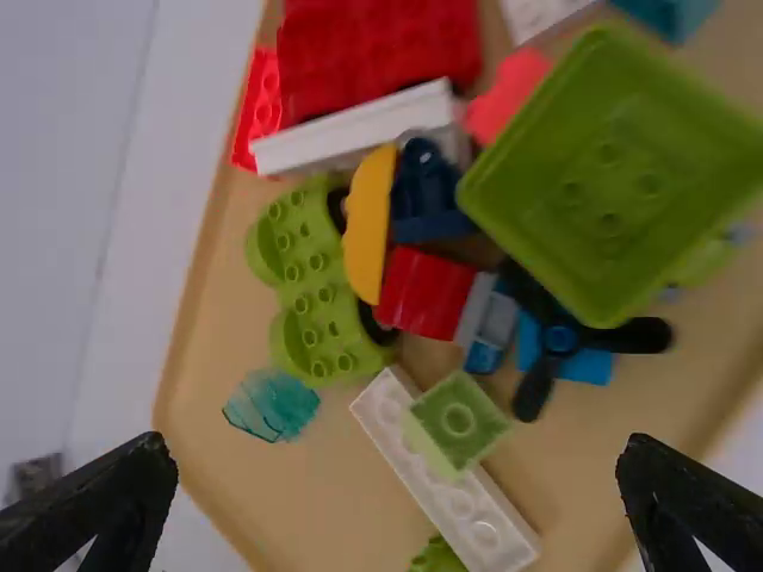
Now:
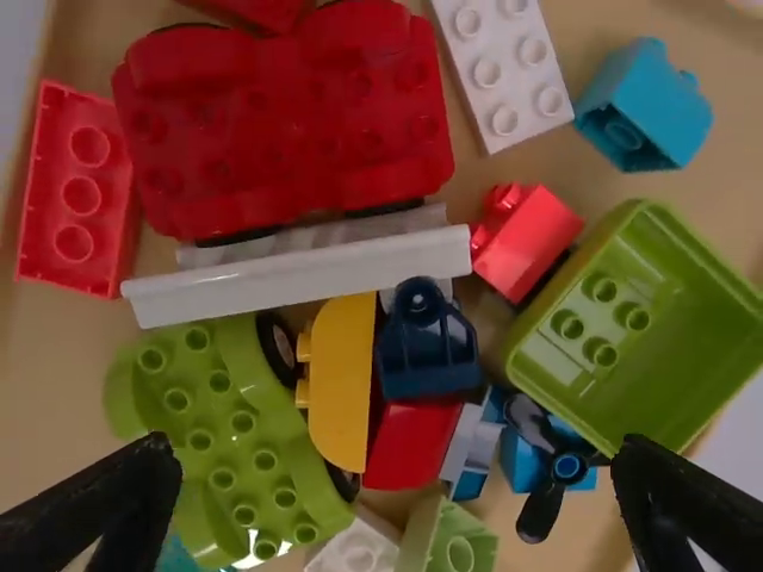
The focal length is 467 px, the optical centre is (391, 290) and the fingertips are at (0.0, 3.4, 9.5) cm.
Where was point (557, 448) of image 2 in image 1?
[548, 317]
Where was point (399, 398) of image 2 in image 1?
[405, 243]
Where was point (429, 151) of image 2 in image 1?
[448, 41]
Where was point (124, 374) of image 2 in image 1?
[259, 220]
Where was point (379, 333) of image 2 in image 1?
[394, 185]
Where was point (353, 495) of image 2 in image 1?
[384, 340]
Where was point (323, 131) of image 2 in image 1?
[383, 36]
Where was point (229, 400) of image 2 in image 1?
[310, 244]
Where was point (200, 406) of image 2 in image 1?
[294, 248]
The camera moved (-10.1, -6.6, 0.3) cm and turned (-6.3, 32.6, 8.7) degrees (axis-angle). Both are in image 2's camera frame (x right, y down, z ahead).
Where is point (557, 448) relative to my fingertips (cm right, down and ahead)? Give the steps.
In image 1: (548, 317)
Lens distortion: small
Without the rotation = (548, 317) rotated by (6.3, -32.6, -8.7) degrees = (273, 261)
Parallax in x = 273 − 557 = -284 px
Pixels from centre = 273 − 391 = -118 px
Depth = (focal length × move right − pixels from centre × move ahead) ÷ parallax = (467 × (-10.1) − (-118) × 0.3) ÷ (-284) = (-4716.7 − (-35.4)) ÷ (-284) = -4681.3 ÷ (-284) = 16.5 cm
Right of the camera = (x − centre x) × depth ÷ focal length = (557 − 391) × 16.5 ÷ 467 = 5.9 cm
Down from the camera = (y − centre y) × depth ÷ focal length = (448 − 290) × 16.5 ÷ 467 = 5.6 cm
From the fingertips = (right, down, depth) − fingertips = (5.9, 5.6, 16.5) − (0.0, 3.4, 9.5) = (5.9, 2.2, 7.0) cm
Would the fingertips close on that exact spot? no
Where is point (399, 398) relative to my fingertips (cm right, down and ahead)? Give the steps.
In image 1: (405, 243)
Lens distortion: small
Without the rotation = (405, 243) rotated by (6.3, -32.6, -8.7) degrees = (96, 198)
Parallax in x = 96 − 399 = -303 px
Pixels from centre = 96 − 391 = -295 px
Depth = (focal length × move right − pixels from centre × move ahead) ÷ parallax = (467 × (-10.1) − (-295) × 0.3) ÷ (-303) = (-4716.7 − (-88.5)) ÷ (-303) = -4628.2 ÷ (-303) = 15.3 cm
Right of the camera = (x − centre x) × depth ÷ focal length = (399 − 391) × 15.3 ÷ 467 = 0.3 cm
Down from the camera = (y − centre y) × depth ÷ focal length = (398 − 290) × 15.3 ÷ 467 = 3.5 cm
From the fingertips = (right, down, depth) − fingertips = (0.3, 3.5, 15.3) − (0.0, 3.4, 9.5) = (0.3, 0.1, 5.8) cm
Would the fingertips close on that exact spot? no
